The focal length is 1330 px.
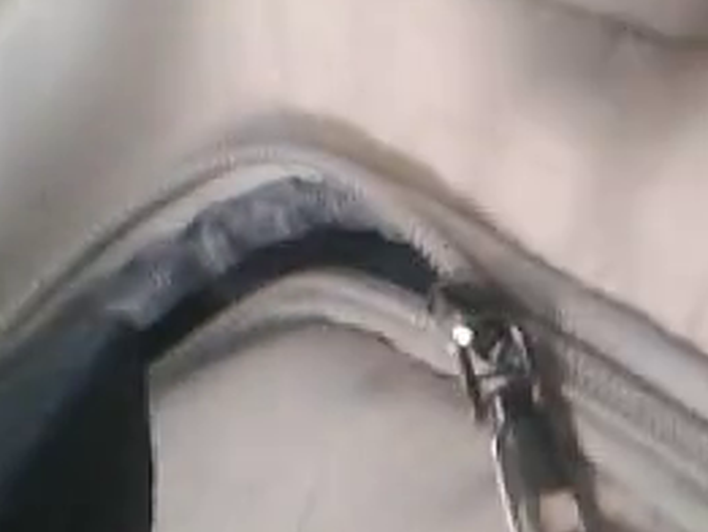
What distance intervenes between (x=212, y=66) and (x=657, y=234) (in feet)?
0.248

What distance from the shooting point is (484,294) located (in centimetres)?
19.3

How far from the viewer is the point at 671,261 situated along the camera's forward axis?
17.9 centimetres

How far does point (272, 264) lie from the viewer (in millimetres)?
214

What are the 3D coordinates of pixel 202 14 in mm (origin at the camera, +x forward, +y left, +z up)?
(208, 24, 39)

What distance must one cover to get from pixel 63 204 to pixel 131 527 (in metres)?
0.103

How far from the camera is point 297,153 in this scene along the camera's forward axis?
0.664 feet

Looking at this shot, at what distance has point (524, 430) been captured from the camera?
192mm

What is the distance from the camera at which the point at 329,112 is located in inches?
8.09

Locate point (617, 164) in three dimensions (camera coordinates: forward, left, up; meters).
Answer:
(0.180, -0.036, 0.014)

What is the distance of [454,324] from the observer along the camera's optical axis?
7.64 inches

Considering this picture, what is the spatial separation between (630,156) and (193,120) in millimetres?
72

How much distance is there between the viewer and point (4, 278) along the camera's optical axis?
0.697 feet

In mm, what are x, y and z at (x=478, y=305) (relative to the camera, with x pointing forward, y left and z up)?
(193, -18, -6)

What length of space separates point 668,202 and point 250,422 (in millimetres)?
83

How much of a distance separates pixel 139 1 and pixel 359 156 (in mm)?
42

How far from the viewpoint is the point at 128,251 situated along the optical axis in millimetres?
211

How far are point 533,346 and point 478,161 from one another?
0.027 meters
